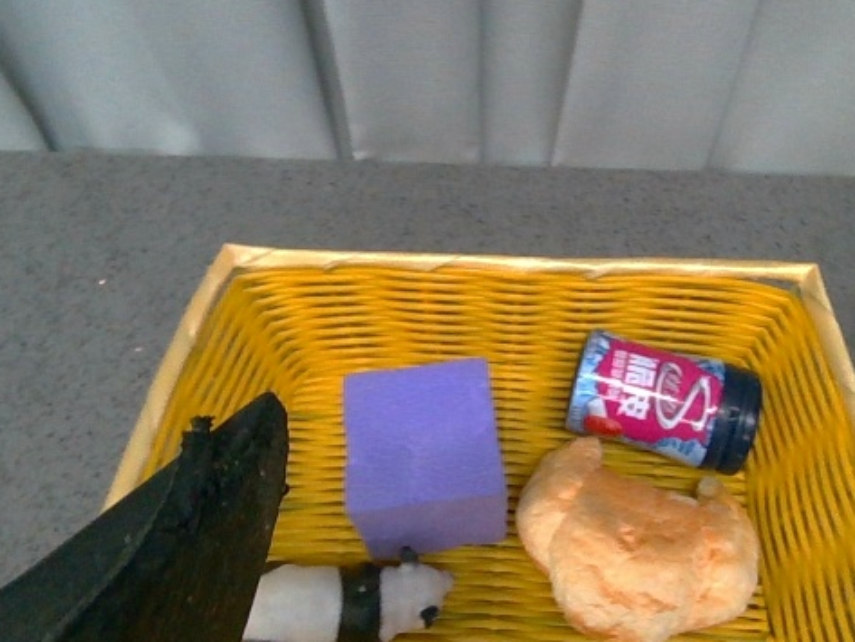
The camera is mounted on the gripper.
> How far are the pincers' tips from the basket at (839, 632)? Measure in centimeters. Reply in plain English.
The gap between the jaw tips and the basket at (839, 632) is about 22.6 centimeters.
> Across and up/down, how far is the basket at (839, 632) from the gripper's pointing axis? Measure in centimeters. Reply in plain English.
The in-plane displacement from the gripper axis to the basket at (839, 632) amounts to 11.2 centimeters right and 17.6 centimeters down.
